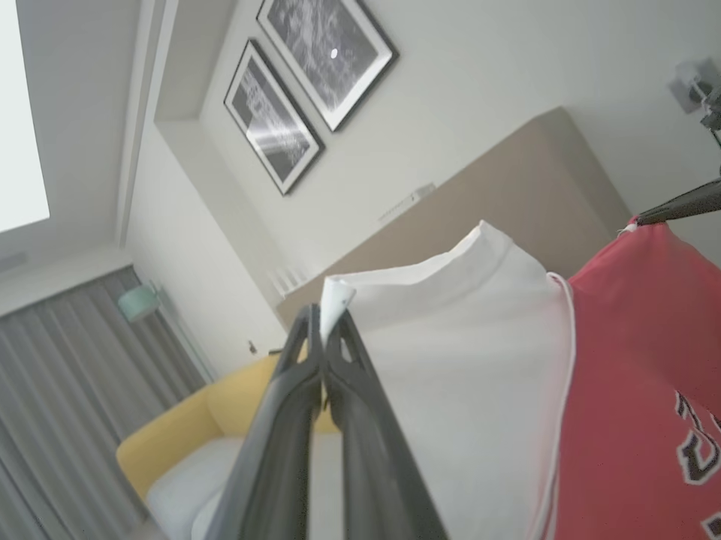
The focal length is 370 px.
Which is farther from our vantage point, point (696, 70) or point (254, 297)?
point (254, 297)

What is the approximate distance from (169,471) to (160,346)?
148.7 centimetres

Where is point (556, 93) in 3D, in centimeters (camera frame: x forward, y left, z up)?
(112.6, -56.6, 51.3)

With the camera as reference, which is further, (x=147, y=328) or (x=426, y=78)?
(x=147, y=328)

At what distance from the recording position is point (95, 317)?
308.6 centimetres

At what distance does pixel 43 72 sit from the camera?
1.66 m

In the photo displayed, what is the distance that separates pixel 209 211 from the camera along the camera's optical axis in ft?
6.67

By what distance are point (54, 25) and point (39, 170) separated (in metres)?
0.94

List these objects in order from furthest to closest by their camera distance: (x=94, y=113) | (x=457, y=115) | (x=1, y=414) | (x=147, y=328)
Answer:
(x=147, y=328)
(x=1, y=414)
(x=94, y=113)
(x=457, y=115)

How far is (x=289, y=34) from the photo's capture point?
1.60 meters

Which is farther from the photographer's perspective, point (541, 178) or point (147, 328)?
point (147, 328)

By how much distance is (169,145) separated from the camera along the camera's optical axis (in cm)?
205.7

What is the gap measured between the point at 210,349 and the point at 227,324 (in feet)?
2.00

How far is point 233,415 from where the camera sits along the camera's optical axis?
6.960 ft

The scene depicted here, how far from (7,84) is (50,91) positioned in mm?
220

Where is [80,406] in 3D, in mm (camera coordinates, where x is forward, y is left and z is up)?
(2747, 2346, -1146)

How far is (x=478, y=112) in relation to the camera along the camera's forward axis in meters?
1.28

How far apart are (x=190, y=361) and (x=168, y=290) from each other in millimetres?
819

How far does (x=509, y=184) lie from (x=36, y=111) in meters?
2.37

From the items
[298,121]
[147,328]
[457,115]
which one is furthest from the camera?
[147,328]

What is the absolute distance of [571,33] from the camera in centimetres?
105.3

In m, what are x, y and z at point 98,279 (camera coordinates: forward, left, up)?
(3.211, 2.500, -0.083)

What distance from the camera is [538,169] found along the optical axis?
96.9cm
